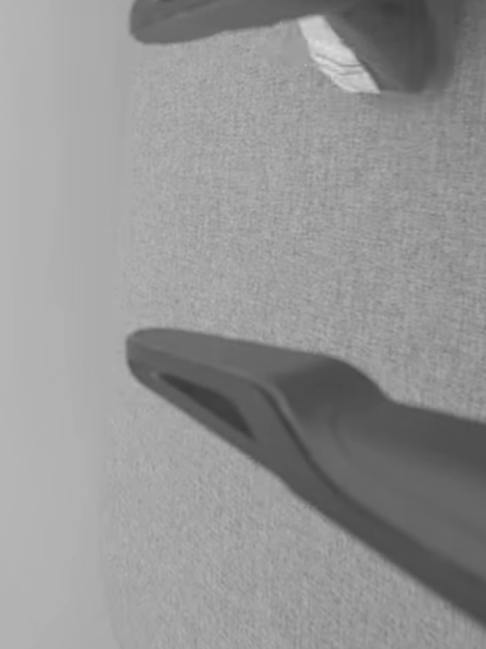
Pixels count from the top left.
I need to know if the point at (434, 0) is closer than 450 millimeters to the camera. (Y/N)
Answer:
Y
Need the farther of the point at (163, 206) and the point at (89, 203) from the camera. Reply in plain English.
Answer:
The point at (89, 203) lies farther out.
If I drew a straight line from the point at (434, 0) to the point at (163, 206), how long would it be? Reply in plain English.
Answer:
211 millimeters
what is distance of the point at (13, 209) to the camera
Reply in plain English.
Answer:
Maybe 735 millimeters.
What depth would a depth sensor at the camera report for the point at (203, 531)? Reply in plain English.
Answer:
413 millimeters, roughly.
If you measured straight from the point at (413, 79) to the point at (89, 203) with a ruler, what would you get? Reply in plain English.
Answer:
568 millimeters or so.
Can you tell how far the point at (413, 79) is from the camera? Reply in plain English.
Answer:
It's roughly 264 millimeters from the lens.
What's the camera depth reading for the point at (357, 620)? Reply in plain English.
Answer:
Depth: 324 millimeters.
